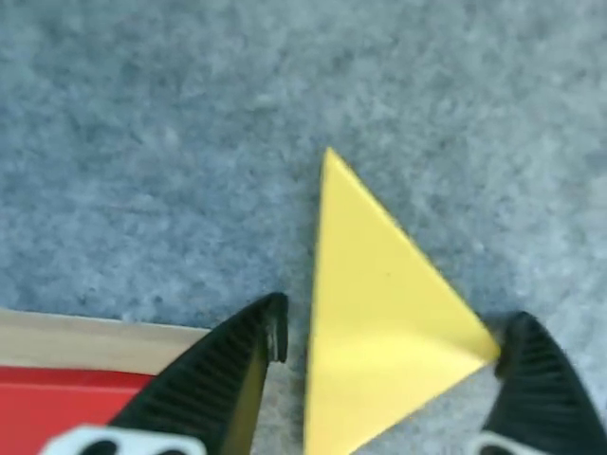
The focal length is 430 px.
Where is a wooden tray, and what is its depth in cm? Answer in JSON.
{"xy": [85, 333], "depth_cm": 11.4}
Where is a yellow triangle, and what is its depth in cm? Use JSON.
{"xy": [376, 284], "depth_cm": 10.6}
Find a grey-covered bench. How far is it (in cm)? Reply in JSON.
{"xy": [141, 114], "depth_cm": 10.2}
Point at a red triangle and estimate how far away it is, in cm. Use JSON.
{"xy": [46, 403], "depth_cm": 11.9}
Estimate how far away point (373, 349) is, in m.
0.111
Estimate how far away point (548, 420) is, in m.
0.079
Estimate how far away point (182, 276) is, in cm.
11.6
